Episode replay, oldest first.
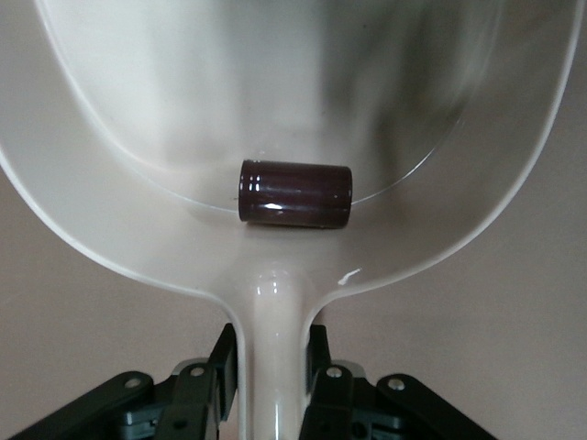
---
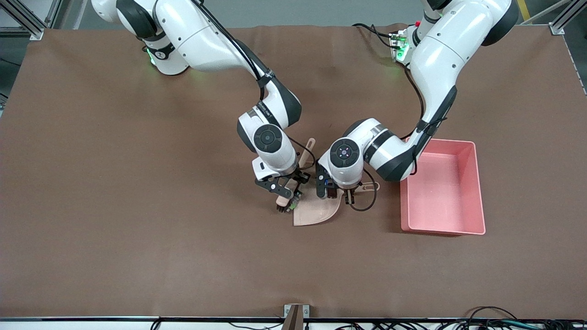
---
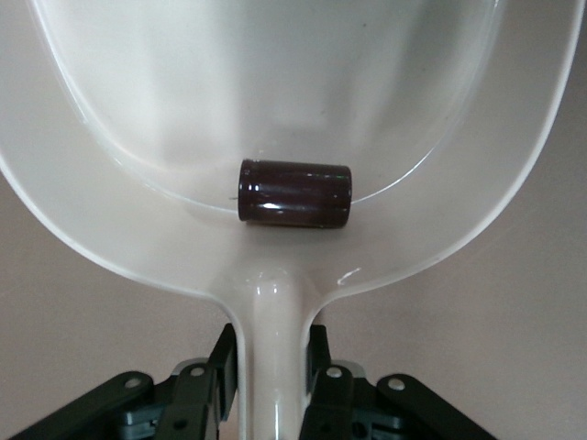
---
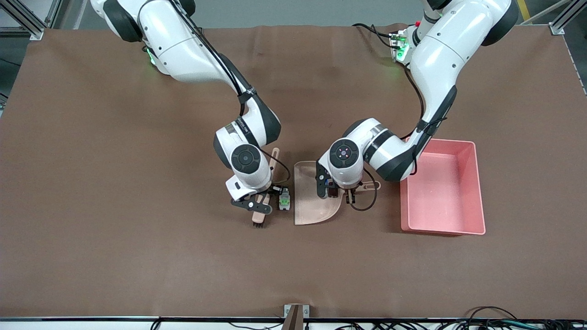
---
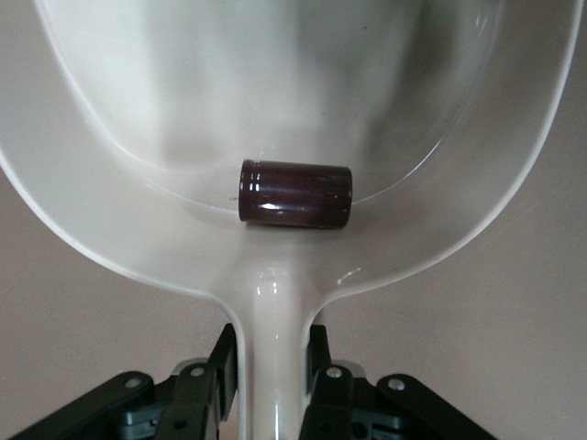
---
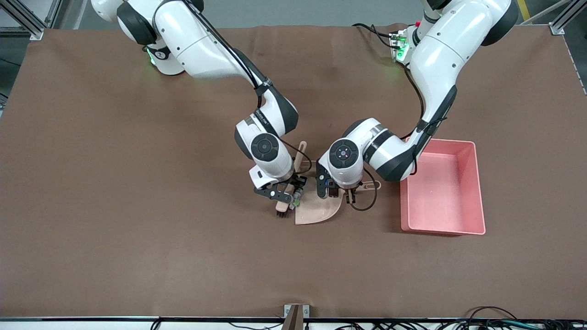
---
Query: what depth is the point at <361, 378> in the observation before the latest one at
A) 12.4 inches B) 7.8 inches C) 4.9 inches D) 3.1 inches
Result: C
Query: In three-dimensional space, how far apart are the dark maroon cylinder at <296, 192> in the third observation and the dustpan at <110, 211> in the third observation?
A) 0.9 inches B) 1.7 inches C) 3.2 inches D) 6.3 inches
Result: C
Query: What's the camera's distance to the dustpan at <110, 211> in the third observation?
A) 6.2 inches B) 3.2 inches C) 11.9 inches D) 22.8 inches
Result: A
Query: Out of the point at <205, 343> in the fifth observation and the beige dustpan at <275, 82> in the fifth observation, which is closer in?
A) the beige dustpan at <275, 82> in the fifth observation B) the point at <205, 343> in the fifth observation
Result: A
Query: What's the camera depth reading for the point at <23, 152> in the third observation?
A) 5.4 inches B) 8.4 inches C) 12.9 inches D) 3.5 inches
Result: A
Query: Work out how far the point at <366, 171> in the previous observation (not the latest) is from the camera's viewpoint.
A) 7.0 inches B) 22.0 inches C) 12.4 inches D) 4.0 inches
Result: A
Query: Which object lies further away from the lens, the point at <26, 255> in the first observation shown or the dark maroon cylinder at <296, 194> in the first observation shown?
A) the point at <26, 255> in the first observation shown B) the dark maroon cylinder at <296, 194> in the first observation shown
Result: A
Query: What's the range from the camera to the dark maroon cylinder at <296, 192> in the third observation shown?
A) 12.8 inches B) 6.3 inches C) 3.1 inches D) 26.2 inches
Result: B
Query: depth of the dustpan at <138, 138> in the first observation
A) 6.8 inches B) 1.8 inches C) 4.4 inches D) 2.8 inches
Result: A
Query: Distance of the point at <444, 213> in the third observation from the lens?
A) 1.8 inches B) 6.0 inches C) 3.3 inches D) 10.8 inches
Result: B
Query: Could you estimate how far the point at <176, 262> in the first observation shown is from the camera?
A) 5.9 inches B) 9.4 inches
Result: A
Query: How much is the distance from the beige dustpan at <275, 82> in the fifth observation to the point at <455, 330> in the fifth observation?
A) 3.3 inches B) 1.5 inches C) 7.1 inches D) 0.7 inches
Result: C
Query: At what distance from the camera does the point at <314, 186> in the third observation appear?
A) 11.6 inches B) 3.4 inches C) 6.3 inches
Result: C
